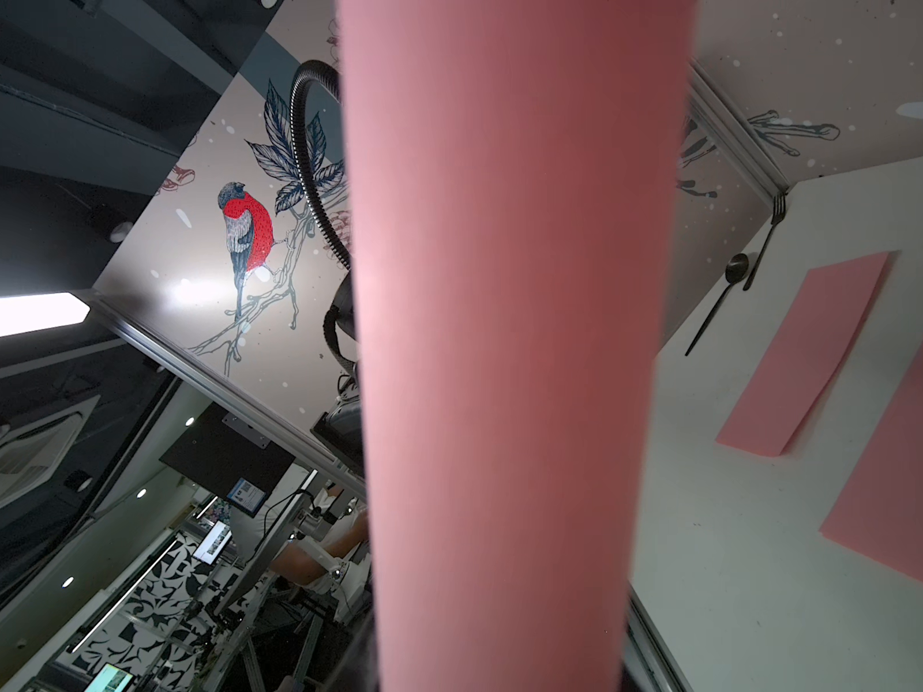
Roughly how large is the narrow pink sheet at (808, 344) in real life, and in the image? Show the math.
Actual span ≈ 30.5 cm
Edges: (749, 452), (857, 258)
Apparent span = √((857 - 749)² + (452 - 258)²) = 222 px
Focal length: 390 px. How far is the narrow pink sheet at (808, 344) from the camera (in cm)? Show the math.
Depth = focal length × actual span / apparent span = 390 × 30.5 / 222 = 53.6 cm
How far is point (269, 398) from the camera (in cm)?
82.4
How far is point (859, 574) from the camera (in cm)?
35.1
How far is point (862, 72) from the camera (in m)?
0.569
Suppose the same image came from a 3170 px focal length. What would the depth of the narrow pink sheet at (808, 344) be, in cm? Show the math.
Depth = focal length × actual span / apparent span = 3170 × 30.5 / 222 = 435.5 cm
